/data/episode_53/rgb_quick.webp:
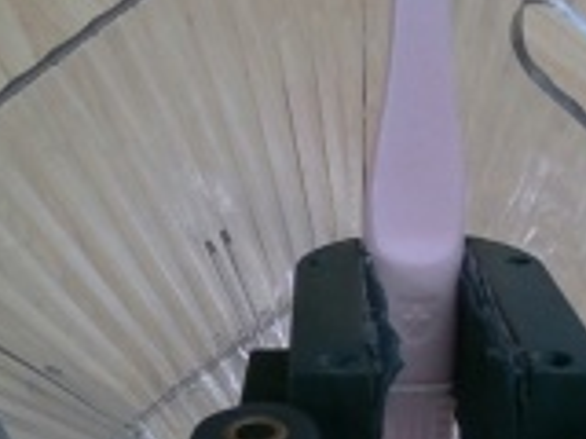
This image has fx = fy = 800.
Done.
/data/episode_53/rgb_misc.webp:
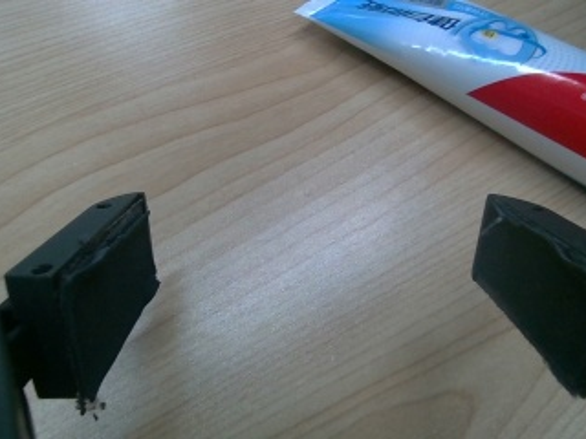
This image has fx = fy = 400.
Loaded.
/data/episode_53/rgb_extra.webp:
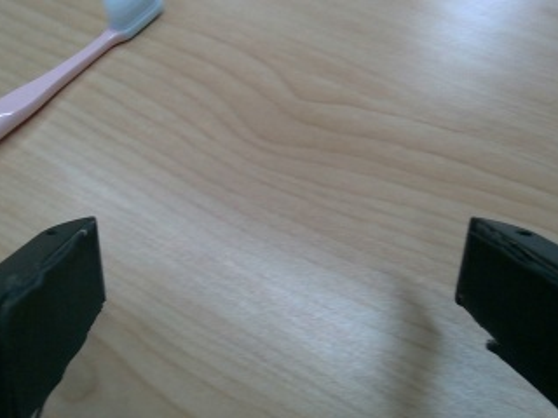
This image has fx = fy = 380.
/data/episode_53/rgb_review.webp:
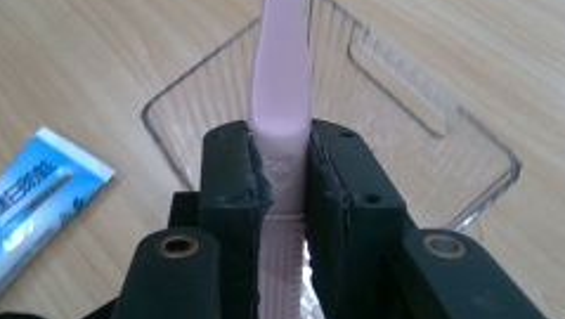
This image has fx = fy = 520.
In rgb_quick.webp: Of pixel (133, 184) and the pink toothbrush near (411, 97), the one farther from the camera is pixel (133, 184).
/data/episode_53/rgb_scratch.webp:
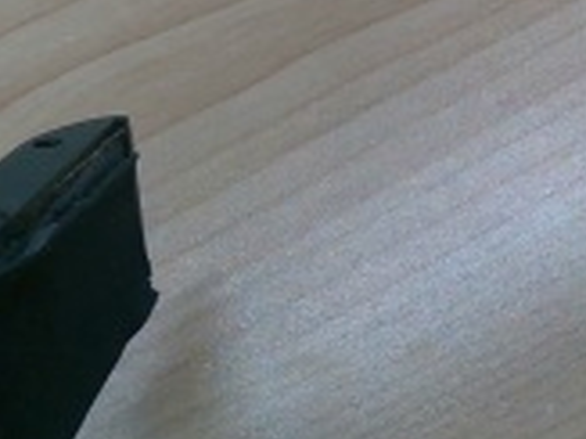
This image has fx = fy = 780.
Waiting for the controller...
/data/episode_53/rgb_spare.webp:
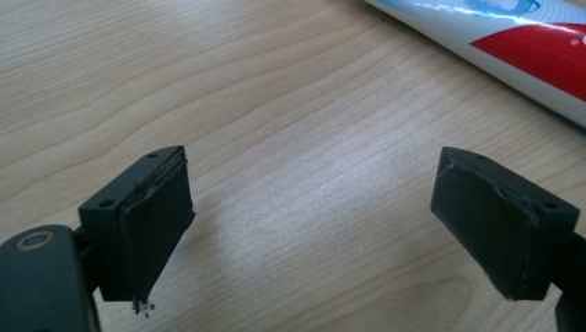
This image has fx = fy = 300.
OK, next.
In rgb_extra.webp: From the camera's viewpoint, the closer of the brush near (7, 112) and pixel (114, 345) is pixel (114, 345).
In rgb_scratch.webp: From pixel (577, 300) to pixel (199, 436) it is 6.1 centimeters.
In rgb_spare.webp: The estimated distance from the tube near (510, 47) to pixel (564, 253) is 9.8 centimeters.
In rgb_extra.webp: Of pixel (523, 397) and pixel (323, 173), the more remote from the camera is pixel (323, 173).
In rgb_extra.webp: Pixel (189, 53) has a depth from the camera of 15.7 centimeters.
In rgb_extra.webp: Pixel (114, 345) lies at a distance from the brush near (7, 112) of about 9.8 centimeters.
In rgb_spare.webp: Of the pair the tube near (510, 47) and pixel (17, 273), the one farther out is the tube near (510, 47).
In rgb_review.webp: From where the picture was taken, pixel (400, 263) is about 7.4 centimeters away.
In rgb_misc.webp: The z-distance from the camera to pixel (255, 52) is 16.5 centimeters.
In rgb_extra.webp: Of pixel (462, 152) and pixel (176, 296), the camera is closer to pixel (176, 296).
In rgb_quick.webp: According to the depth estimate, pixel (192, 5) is 10.6 centimeters from the camera.
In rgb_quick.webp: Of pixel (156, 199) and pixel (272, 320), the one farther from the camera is pixel (272, 320).
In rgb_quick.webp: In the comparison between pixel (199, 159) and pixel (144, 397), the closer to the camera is pixel (199, 159).
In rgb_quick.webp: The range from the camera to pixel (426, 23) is 9.1 centimeters.
